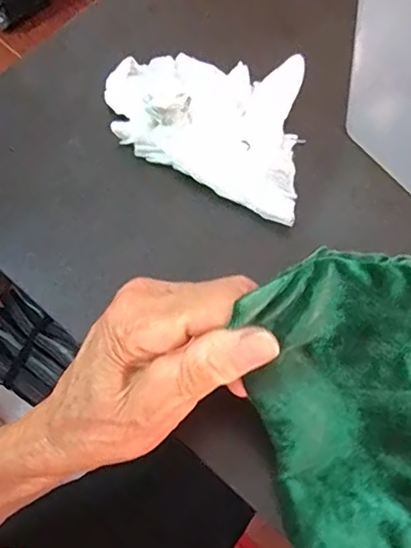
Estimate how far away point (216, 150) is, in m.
0.328
